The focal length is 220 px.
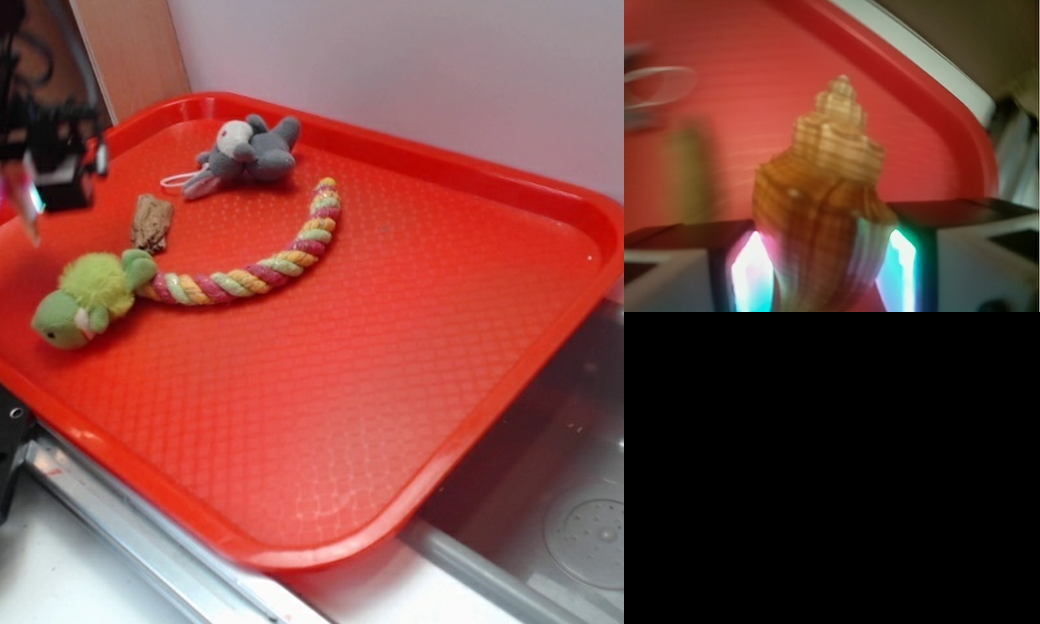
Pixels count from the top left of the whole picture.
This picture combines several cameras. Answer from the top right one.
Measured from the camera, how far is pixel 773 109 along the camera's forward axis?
0.396 feet

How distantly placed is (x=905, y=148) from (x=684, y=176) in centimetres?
12.4

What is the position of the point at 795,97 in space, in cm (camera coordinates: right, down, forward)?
(-1.5, -3.5, 12.3)

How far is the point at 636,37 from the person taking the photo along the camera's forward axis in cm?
11.7

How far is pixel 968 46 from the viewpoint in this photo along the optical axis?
0.136m

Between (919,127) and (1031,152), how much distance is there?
0.280ft

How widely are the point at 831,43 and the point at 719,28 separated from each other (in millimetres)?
69

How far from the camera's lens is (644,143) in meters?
0.108

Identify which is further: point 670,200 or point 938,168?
point 938,168

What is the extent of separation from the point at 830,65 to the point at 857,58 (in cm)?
1.7

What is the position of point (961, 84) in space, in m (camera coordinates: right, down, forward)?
(0.102, -0.055, 0.150)

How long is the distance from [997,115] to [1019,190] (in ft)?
0.185

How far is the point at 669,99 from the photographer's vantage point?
0.373 ft

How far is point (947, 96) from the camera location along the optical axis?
11.8 centimetres

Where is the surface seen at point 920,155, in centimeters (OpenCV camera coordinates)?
(6.0, -0.2, 12.8)

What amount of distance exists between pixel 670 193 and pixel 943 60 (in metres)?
0.195

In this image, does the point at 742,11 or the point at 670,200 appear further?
the point at 742,11

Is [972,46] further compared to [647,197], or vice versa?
[972,46]

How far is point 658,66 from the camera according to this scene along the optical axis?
0.116 metres

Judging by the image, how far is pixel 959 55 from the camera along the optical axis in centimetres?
14.5

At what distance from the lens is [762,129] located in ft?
0.388
